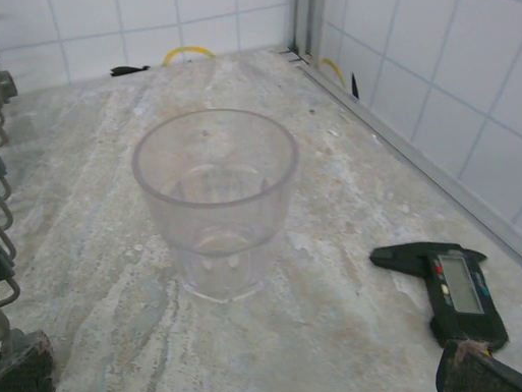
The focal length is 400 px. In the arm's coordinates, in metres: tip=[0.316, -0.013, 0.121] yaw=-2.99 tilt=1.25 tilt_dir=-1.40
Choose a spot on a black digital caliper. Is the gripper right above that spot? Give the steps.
Black digital caliper: at (450, 288)
Going straight down, the gripper lands: below the image
Offset right in the image ≈ 0.114 m
Offset up in the image ≈ 0.093 m
Image right, in the arm's axes = (cos(yaw), sin(yaw)) = (cos(-2.99), sin(-2.99)) = (-0.989, -0.151)
Image up, in the arm's axes = (-sin(yaw), cos(yaw)) = (0.151, -0.989)
Move = offset right × image right + offset up × image up = 0.114 × (-0.989, -0.151) + 0.093 × (0.151, -0.989) = (-0.099, -0.109) m
Goal = tip + move = (0.316, -0.013) + (-0.099, -0.109) = (0.217, -0.122) m
Length of the move = √((-0.099)² + (-0.109)²) = 0.147 m
Lined up (within 0.02 m)? 0.147 ≥ 0.02, so no
